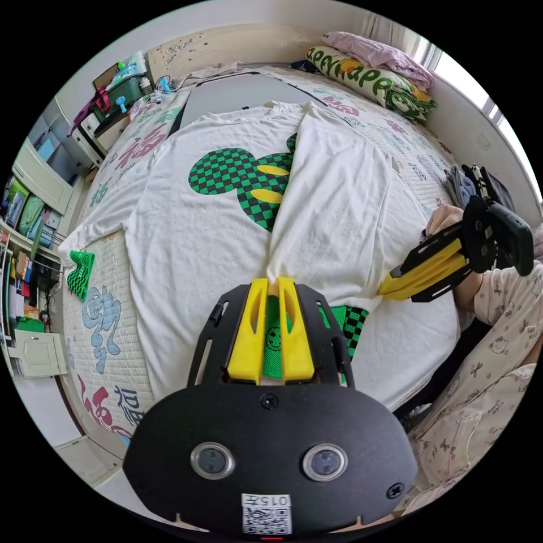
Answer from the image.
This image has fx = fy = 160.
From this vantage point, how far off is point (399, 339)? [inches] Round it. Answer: about 9 in
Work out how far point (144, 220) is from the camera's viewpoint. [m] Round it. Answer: about 0.27 m
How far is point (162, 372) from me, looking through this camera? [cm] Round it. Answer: about 21 cm
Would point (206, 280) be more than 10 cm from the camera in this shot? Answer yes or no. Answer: yes
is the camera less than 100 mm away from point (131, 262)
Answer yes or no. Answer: no
